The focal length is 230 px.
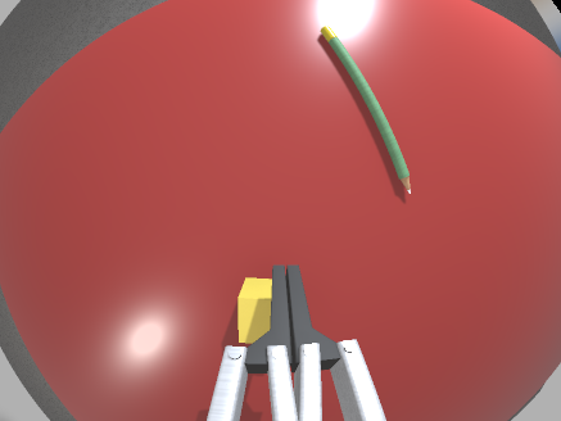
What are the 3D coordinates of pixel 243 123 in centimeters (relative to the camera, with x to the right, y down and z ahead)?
(-2.4, -5.9, 14.3)

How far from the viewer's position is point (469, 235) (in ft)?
0.493

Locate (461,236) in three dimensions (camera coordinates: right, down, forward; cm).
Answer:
(15.7, 2.1, 15.0)

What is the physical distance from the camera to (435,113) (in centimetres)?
14.3

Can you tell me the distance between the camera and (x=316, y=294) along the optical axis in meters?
0.152

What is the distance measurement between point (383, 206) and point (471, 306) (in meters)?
0.157

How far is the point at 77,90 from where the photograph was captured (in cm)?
13.7

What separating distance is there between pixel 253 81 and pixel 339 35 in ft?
0.272

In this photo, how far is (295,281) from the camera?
0.316 feet

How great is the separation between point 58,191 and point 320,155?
245 mm

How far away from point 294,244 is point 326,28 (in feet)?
0.536

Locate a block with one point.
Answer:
[254, 308]

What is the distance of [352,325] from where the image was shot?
0.154 m

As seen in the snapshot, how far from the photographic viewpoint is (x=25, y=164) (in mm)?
140

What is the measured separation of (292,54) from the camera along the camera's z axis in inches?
5.49

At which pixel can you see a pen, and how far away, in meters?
(370, 105), 0.136 meters
